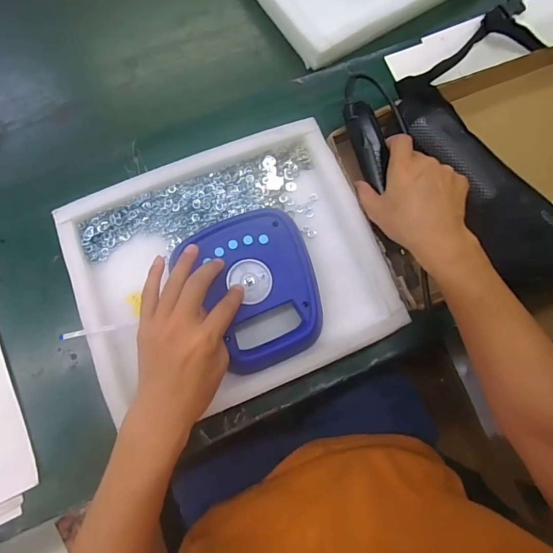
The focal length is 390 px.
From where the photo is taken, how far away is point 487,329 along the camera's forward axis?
42.4cm

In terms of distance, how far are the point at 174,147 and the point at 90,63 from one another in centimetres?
17.9

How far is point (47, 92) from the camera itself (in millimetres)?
526

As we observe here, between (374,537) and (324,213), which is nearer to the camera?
(374,537)

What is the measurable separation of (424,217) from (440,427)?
69.2cm

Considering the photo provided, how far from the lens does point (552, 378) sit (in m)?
0.411

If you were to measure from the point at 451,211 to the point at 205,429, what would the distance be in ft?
1.209

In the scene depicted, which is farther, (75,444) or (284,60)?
(284,60)

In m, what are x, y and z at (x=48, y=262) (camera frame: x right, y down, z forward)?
(-0.296, -0.019, 0.486)

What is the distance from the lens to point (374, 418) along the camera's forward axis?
0.651 metres

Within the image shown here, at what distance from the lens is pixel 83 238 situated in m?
0.461

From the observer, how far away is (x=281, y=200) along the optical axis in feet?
1.669

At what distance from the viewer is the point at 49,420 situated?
1.489 ft

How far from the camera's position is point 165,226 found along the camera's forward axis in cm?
48.4

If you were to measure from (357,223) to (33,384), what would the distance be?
0.433 meters

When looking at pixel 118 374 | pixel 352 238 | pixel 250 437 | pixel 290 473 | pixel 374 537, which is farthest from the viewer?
pixel 250 437

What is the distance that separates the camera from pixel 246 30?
569mm

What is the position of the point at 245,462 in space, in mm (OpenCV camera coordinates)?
(-48, 262, 581)

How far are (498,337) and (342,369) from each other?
0.167 m

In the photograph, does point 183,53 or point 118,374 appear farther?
point 183,53

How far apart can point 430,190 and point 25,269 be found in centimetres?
49.6

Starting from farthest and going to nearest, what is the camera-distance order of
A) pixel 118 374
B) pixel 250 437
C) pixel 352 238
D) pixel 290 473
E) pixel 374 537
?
pixel 250 437 → pixel 290 473 → pixel 352 238 → pixel 118 374 → pixel 374 537

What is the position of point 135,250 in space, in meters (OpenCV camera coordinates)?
(-0.180, -0.034, 0.482)
